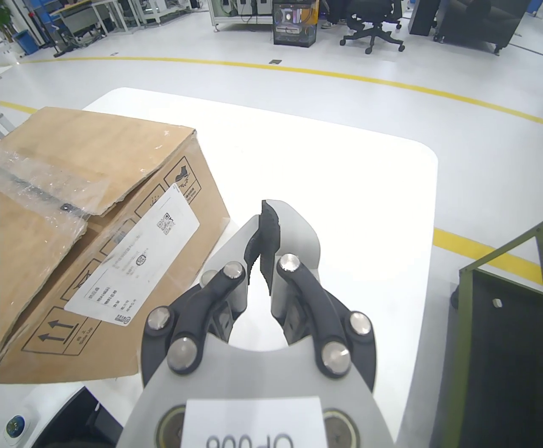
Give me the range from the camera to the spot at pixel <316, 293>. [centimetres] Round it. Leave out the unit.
7
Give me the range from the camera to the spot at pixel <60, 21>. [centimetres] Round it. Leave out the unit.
325
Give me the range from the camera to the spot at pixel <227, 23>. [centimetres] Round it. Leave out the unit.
295
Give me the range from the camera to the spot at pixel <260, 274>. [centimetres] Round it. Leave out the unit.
29
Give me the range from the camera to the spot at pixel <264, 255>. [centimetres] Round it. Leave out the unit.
12
